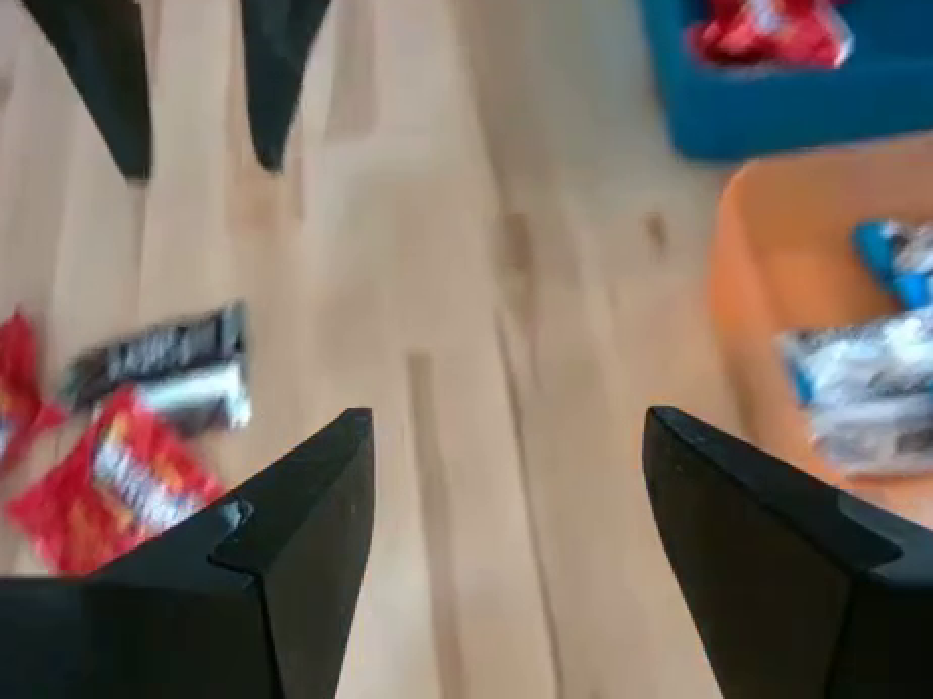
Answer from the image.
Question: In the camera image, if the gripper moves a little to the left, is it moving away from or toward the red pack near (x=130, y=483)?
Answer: toward

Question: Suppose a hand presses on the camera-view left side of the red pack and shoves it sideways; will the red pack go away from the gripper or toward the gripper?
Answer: toward the gripper

